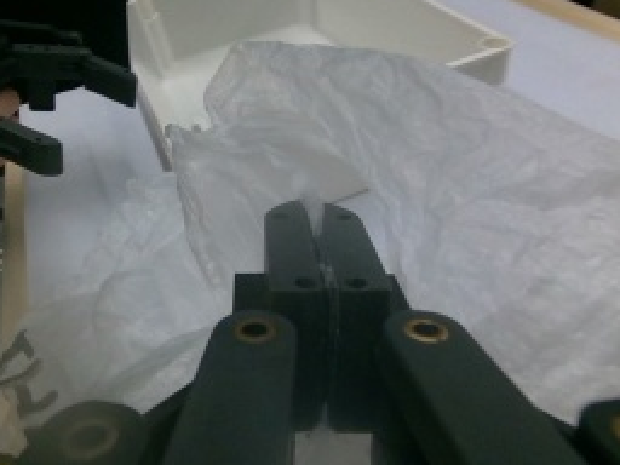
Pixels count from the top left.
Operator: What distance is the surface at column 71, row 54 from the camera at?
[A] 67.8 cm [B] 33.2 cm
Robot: B
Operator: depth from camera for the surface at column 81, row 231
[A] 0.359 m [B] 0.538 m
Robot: A
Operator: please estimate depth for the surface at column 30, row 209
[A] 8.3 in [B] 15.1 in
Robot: B
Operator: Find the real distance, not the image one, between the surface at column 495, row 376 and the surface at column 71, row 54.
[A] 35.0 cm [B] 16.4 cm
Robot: A
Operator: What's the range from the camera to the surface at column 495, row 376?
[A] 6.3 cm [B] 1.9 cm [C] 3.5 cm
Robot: A
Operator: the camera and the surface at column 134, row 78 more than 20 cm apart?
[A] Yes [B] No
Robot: A
